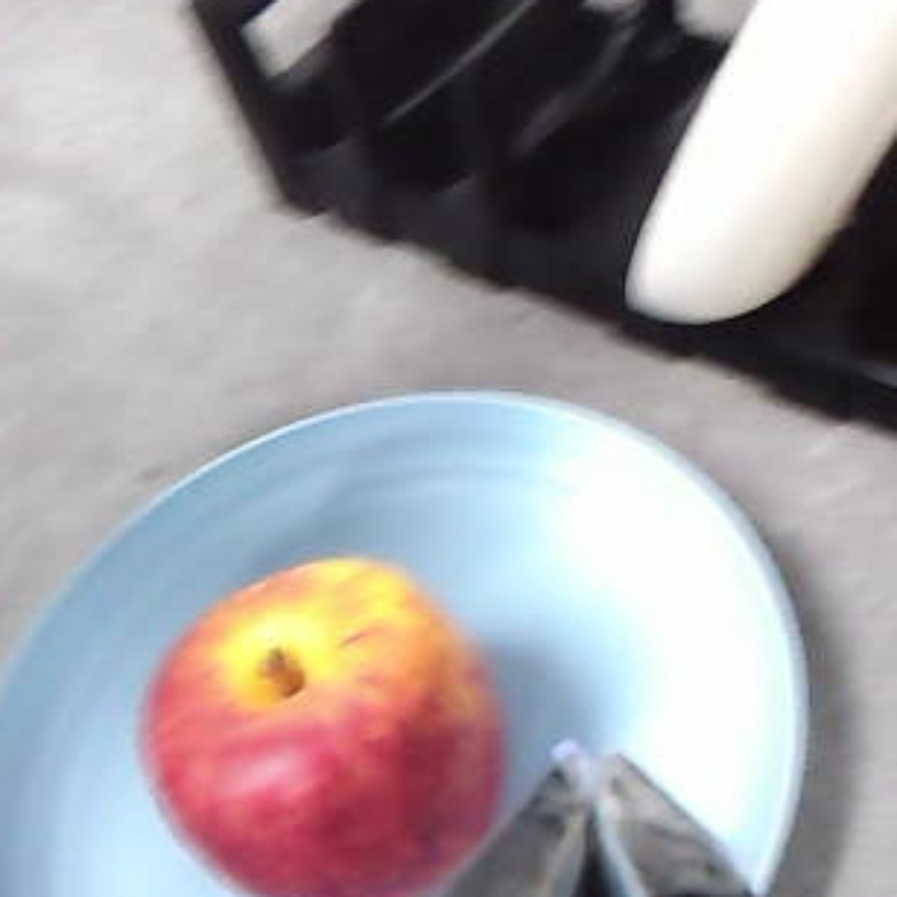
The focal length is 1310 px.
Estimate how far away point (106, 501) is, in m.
0.391
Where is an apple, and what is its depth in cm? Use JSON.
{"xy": [319, 720], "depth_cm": 24.7}
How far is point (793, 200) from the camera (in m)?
0.260
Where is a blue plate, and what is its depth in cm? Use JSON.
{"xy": [623, 603], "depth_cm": 33.3}
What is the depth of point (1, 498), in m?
0.400
